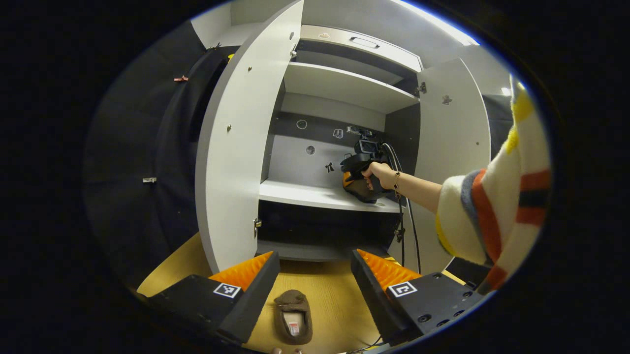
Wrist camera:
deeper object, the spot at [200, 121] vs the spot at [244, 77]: The spot at [200, 121].
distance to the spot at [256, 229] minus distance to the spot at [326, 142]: -0.273 m.
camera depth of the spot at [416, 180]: 0.291 m.
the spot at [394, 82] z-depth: 0.564 m.
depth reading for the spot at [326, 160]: 0.682 m.
